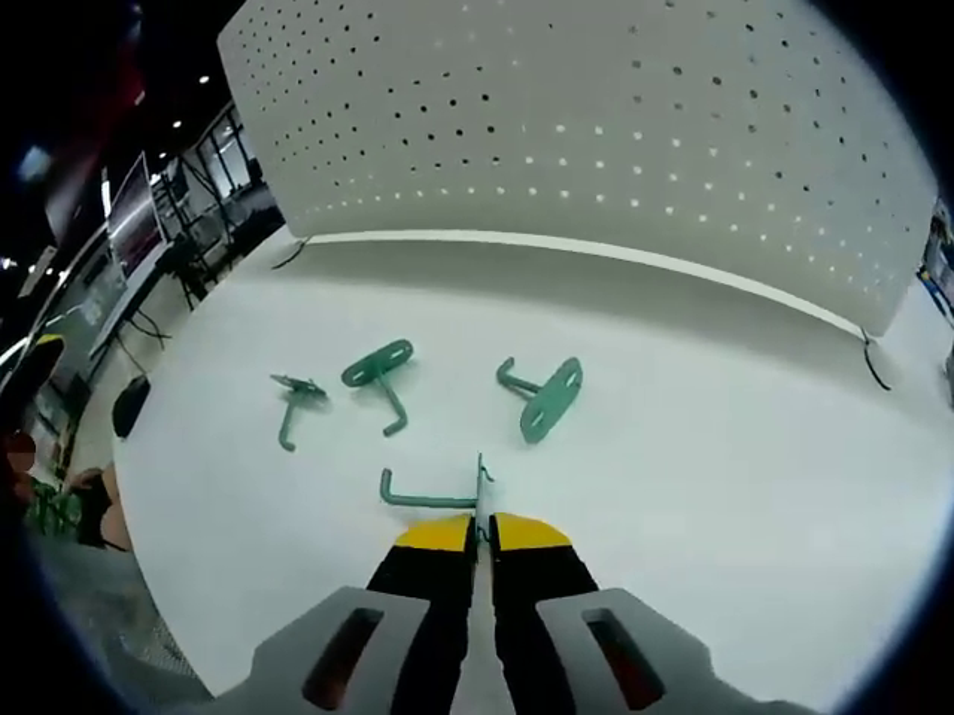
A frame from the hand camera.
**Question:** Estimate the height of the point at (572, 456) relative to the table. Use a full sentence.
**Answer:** Relative to the table, the height of the point at (572, 456) is 0.0 centimetres.

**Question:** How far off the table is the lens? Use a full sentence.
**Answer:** The camera is 13.4 centimetres above the table.

